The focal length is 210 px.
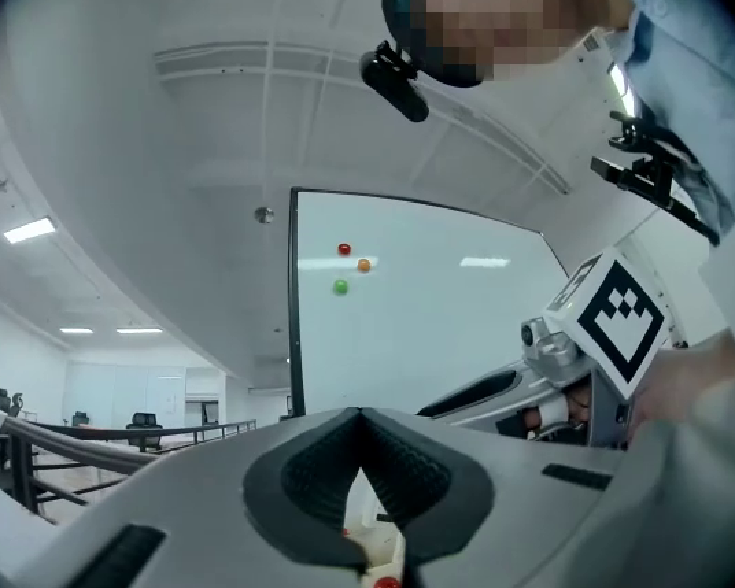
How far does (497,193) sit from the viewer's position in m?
2.88

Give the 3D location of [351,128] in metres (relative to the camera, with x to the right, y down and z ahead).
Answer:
(-0.154, -1.794, 1.921)

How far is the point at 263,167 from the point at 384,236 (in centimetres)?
227.8

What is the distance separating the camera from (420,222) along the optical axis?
0.60m

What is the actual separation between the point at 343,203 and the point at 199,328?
295.6 centimetres

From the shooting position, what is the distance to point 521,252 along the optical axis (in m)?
0.72

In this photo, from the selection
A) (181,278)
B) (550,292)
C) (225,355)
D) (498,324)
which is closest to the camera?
(498,324)

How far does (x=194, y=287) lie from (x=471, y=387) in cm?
307.6

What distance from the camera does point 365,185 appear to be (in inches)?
100.50

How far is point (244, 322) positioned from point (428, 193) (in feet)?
12.95

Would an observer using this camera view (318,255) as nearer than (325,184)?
Yes

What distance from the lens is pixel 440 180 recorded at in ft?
8.66

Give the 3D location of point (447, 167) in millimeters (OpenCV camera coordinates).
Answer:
(1071, -1697, 2479)

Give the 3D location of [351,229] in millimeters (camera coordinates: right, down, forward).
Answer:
(-39, -162, 508)

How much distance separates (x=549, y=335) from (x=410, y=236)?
1.513 ft

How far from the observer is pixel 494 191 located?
9.324 feet

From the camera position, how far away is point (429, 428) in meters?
0.07

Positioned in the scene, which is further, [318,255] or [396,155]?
[396,155]

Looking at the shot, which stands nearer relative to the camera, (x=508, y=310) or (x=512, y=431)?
(x=512, y=431)

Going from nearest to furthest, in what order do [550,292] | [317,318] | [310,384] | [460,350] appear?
[310,384], [317,318], [460,350], [550,292]

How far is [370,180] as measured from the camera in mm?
2506

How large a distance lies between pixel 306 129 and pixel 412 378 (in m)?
2.51

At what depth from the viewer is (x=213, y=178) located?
1886 mm
